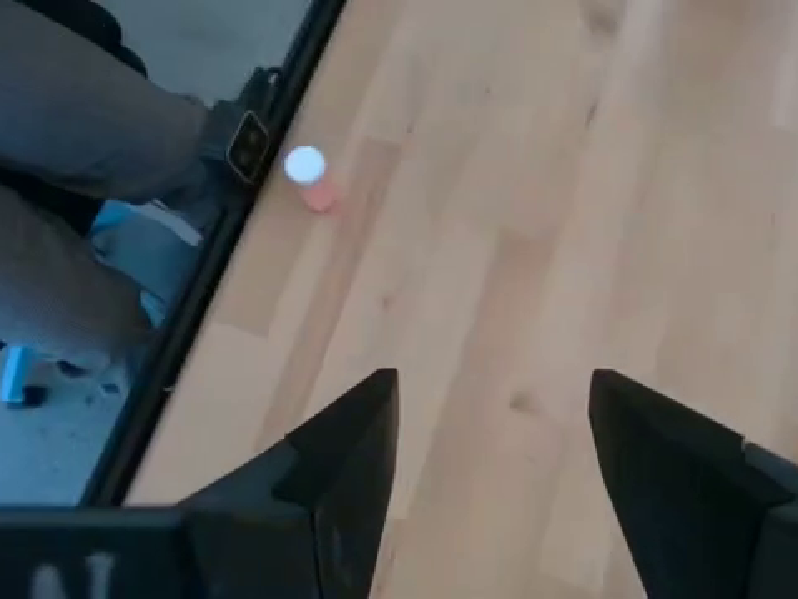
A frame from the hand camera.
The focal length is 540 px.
Input: Please give the horizontal and the vertical move that line up the jaws with the pink bottle. Give it in metres.
Output: left: 0.106, then up: 0.014
Input: Suppose you drive the end effector forward by 0.5 meters. Would you still come up short of the pink bottle? Yes or no?
Output: No
